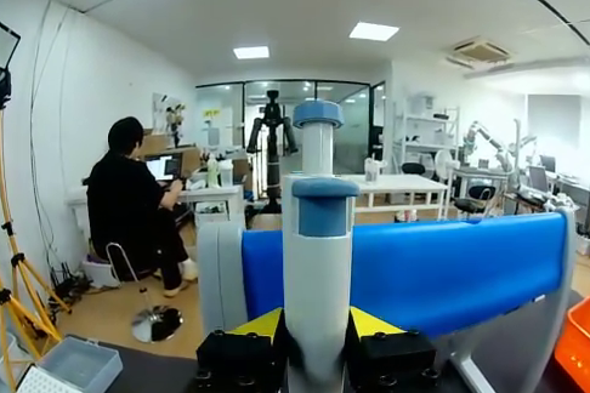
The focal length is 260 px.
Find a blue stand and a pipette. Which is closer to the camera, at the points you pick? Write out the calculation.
Blue stand: pixel (448, 267), depth ≈ 12.6 cm
Pipette: pixel (317, 275), depth ≈ 8.3 cm
Comparison: 8.3 < 12.6
Answer: pipette
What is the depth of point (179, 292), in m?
1.694
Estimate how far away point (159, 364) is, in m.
0.294
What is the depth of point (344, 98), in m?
5.391
